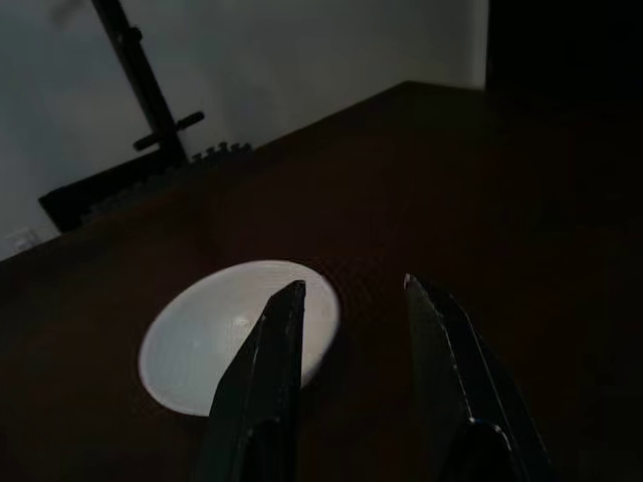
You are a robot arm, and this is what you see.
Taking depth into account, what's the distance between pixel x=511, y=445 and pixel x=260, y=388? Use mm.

About 41 mm apart.

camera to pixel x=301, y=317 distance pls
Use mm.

I'd estimate 95 mm.

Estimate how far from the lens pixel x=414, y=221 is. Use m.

Approximately 0.407 m.

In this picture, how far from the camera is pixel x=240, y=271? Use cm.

Approximately 33.3 cm.

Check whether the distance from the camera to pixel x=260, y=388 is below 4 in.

yep

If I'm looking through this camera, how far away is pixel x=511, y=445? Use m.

About 0.062 m.

